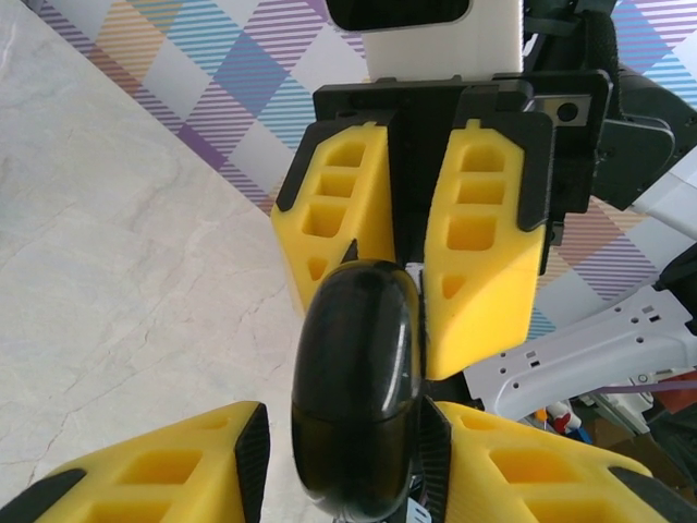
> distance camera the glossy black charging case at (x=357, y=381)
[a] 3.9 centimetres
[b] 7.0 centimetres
b
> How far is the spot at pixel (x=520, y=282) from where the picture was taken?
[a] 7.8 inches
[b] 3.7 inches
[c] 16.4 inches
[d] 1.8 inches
b
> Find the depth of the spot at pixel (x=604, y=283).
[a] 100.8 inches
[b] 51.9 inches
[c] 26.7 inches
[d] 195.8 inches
c
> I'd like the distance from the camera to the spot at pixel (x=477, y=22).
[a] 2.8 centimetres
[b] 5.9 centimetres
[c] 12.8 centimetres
c
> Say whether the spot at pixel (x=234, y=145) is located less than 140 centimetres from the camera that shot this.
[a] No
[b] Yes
b
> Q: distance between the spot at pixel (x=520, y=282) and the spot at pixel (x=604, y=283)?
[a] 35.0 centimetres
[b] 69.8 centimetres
b
